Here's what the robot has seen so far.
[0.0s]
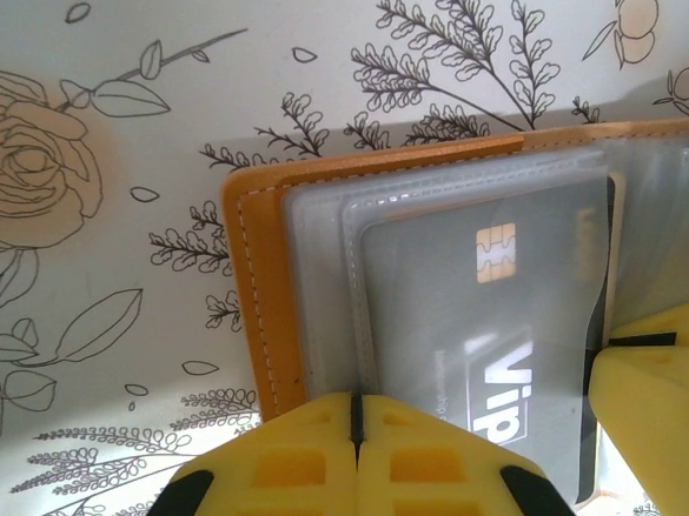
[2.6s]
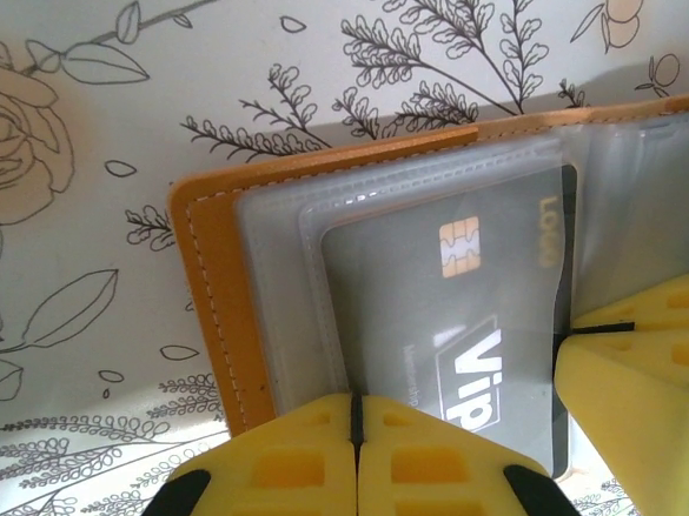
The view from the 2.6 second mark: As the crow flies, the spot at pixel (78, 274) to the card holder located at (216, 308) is 25 millimetres.
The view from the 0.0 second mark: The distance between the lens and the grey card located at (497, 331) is 95 millimetres.
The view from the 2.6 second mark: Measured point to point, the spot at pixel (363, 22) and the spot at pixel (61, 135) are 54 millimetres apart.
